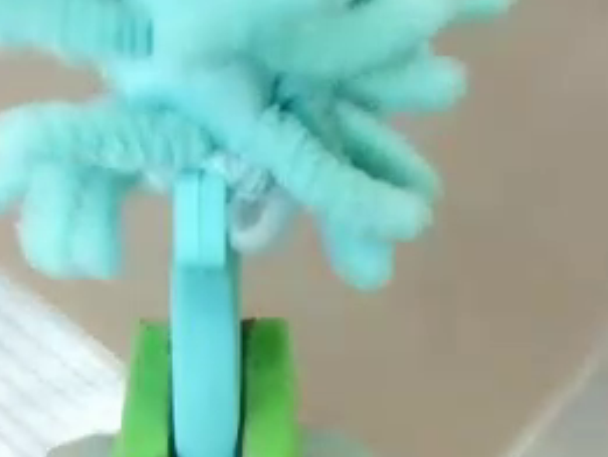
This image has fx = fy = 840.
Q: Can you estimate how far the spot at pixel (543, 73) is from the spot at pixel (376, 413) (cm)? Leave out the unit.
A: 27.5
Q: Which one is more in the foreground, the spot at pixel (595, 376) or the spot at pixel (455, 437)?
A: spot at pixel (455, 437)
Q: Depth reading at the spot at pixel (327, 264) (cm)? Leave out the unit.
A: 61.0
Q: How far is the spot at pixel (569, 127) to the spot at pixel (327, 264) (cm)? Leave out the unit.
A: 19.8
